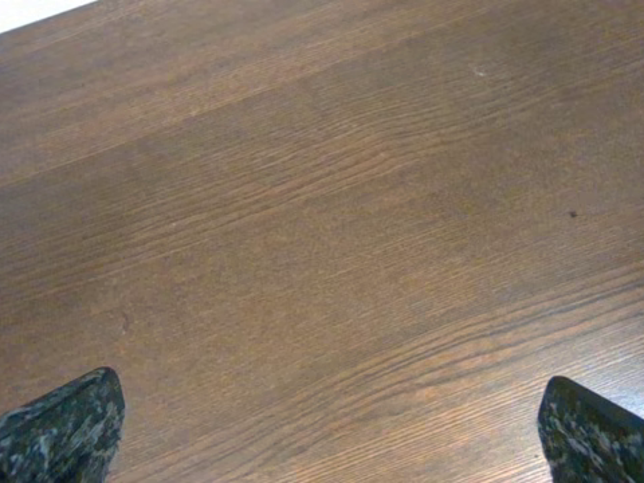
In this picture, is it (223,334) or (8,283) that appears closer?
(223,334)

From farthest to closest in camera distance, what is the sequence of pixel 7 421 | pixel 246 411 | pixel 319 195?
pixel 319 195
pixel 246 411
pixel 7 421

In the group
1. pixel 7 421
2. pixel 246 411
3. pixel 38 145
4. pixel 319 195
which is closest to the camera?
pixel 7 421

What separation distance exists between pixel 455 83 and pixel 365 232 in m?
0.147

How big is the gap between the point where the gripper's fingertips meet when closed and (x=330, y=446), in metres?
0.232

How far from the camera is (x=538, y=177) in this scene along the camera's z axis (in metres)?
0.331

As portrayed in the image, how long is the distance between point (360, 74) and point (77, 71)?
248 mm

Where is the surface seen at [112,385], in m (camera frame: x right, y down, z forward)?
(-0.043, 0.030, 0.091)

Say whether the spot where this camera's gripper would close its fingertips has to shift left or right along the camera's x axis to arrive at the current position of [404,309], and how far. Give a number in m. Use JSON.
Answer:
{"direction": "right", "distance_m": 0.058}

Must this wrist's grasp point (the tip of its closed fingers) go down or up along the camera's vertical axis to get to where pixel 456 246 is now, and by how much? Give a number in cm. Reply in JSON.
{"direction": "up", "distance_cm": 3.0}

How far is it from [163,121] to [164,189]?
0.201 feet

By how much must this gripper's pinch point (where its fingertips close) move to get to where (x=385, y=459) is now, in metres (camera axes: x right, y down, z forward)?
(0.041, 0.116, 0.200)

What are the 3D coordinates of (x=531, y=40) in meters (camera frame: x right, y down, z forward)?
(0.178, -0.169, 0.359)

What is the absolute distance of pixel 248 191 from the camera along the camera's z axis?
13.73 inches

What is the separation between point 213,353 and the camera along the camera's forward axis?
32.2 cm

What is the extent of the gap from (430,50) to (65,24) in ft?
1.073

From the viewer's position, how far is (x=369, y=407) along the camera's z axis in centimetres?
30.4

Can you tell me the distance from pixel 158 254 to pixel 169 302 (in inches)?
1.54

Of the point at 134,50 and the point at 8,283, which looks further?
the point at 134,50

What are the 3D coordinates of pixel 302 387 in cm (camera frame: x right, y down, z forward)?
(-1.4, 10.4, 31.1)

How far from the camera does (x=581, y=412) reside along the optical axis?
0.080 m

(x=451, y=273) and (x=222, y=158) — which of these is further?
(x=222, y=158)

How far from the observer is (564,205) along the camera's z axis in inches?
12.77

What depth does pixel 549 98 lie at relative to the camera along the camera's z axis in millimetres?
346

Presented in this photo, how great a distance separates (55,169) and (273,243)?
0.640 feet

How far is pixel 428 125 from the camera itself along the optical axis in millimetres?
349

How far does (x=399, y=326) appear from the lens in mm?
315
